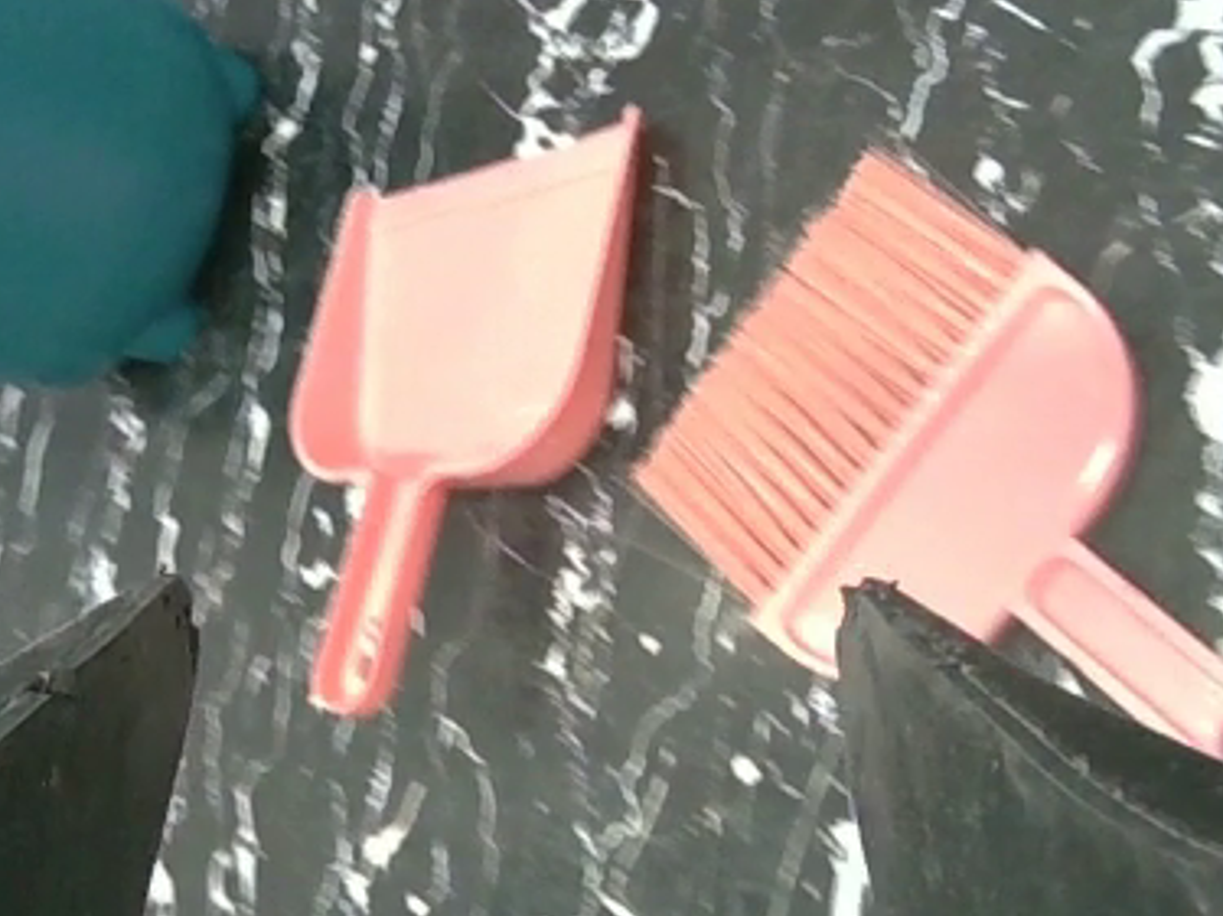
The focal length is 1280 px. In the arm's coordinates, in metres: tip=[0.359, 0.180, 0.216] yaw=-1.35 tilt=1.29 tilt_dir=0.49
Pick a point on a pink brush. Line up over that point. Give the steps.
Pink brush: pixel (918, 415)
Where the gripper would land: (1120, 738)
Offset right in the picture ~ -0.035 m
Offset up in the picture ~ 0.083 m
Picture right, in the arm's axes = (cos(yaw), sin(yaw)) = (cos(-1.35), sin(-1.35)) = (0.219, -0.976)
Picture up, in the arm's axes = (-sin(yaw), cos(yaw)) = (0.976, 0.219)
Move = offset right * picture right + offset up * picture up = -0.035 * (0.219, -0.976) + 0.083 * (0.976, 0.219) = (0.073, 0.052) m
Goal = tip + move = (0.359, 0.180) + (0.073, 0.052) = (0.432, 0.232) m
Distance to move = sqrt(0.073**2 + 0.052**2) = 0.090 m
Lined up before moving (within 0.02 m)? 0.090 >= 0.02, so no
